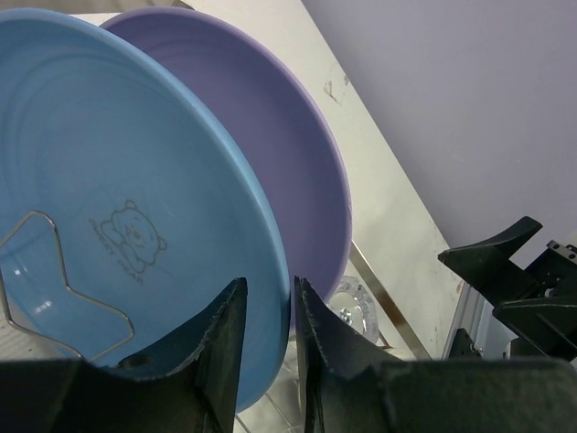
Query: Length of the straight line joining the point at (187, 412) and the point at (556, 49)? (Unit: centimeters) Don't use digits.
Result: seventy-one centimetres
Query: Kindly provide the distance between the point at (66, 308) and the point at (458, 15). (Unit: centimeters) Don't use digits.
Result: sixty-nine centimetres
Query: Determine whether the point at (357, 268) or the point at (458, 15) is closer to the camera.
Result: the point at (357, 268)
